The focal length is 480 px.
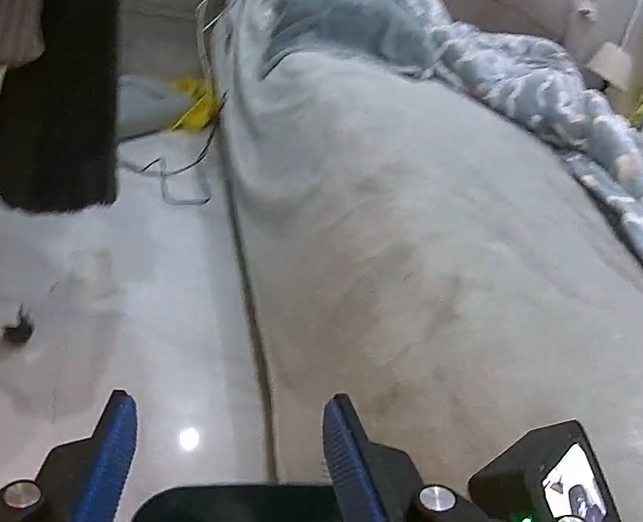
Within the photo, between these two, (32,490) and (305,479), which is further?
(305,479)

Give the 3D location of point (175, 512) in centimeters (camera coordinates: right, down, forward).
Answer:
(-10.6, 19.5, 32.3)

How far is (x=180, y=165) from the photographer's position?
1.237 metres

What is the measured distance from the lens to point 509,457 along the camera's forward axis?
0.182 metres

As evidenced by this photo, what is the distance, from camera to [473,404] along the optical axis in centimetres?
34.3

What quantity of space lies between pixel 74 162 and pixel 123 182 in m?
0.651

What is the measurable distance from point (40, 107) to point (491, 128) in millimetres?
814

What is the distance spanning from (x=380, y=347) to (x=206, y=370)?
409 millimetres

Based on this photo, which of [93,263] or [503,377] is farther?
[93,263]

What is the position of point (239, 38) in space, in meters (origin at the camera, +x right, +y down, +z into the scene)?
(-0.201, -0.612, 1.210)

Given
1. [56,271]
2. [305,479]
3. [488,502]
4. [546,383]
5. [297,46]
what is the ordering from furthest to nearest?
[297,46], [56,271], [305,479], [546,383], [488,502]

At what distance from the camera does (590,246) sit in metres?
0.590

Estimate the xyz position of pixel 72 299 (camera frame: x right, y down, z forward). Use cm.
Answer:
(-42.9, 6.5, 75.6)

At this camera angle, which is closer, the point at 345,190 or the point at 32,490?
the point at 32,490

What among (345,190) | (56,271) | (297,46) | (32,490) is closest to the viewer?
(32,490)

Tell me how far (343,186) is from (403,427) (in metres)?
0.322

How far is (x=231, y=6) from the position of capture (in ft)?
4.427

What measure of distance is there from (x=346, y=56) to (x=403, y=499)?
1.017 meters

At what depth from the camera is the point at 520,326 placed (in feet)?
1.220

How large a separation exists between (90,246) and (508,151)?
81.8 centimetres

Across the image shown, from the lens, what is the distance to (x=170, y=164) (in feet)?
4.026

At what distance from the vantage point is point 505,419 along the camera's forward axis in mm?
319

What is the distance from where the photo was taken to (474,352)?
367mm
